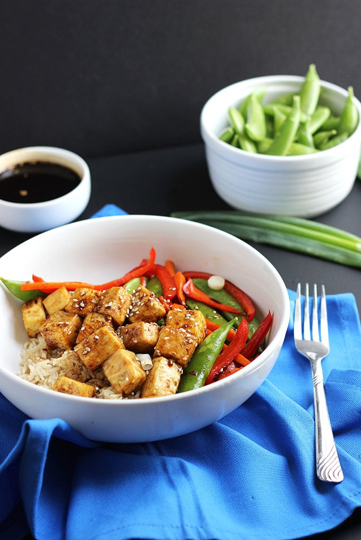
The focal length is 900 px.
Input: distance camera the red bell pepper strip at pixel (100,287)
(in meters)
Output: 0.664 m
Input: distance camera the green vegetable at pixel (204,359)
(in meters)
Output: 0.584 m
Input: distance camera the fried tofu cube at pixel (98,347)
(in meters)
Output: 0.577 m
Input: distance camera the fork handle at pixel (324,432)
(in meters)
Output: 0.576 m
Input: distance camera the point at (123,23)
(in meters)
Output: 0.837 m
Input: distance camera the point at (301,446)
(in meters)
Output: 0.573 m
